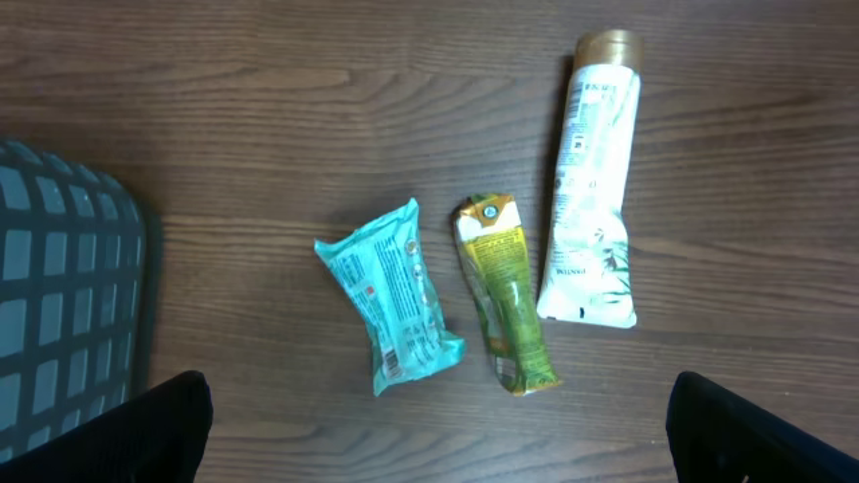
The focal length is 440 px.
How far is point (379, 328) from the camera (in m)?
0.32
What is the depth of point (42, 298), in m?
0.22
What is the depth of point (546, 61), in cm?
34.5
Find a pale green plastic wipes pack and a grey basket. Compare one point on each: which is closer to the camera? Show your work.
Pale green plastic wipes pack: at (373, 262), depth ~ 31.6 cm
Grey basket: at (73, 226), depth ~ 24.1 cm
Depths: 24.1 < 31.6
Answer: grey basket
